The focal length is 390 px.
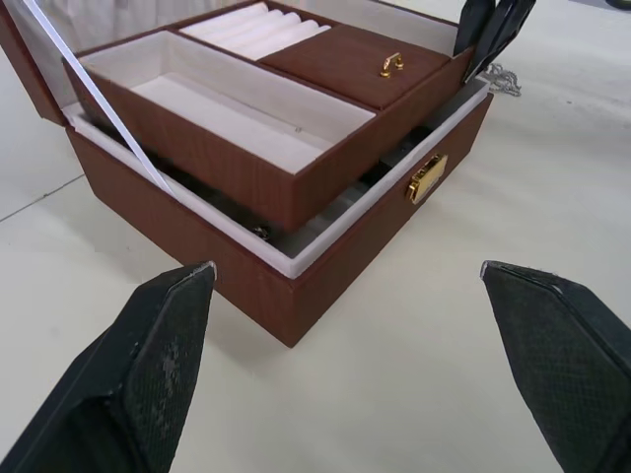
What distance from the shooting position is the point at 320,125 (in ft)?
0.69

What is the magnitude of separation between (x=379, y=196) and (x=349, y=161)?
0.03m

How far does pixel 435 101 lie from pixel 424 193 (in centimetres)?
5.3

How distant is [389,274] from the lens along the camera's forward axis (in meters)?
0.22

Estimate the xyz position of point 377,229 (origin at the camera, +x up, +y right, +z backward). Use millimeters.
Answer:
(4, 32, -201)

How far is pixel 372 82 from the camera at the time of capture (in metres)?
0.22

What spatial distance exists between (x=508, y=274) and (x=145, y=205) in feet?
0.58

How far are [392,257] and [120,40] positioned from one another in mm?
212

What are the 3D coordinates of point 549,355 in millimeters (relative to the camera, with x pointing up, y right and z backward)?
(-23, 45, -74)

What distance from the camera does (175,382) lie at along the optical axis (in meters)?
0.07

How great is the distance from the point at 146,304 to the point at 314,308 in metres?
0.12

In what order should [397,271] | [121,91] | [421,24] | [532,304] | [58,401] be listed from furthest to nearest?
[421,24]
[397,271]
[121,91]
[532,304]
[58,401]

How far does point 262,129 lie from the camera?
220 mm

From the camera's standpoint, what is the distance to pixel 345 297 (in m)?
0.21

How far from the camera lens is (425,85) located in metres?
0.20

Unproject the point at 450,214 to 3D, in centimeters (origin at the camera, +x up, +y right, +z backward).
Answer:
(1.5, 9.0, -25.7)

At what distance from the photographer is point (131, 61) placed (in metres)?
0.24

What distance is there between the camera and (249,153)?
14.8 cm

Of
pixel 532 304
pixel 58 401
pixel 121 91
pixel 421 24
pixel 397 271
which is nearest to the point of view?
pixel 58 401

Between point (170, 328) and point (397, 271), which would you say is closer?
point (170, 328)

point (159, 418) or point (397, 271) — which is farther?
point (397, 271)

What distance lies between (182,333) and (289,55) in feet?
0.70

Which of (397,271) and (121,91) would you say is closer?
(121,91)
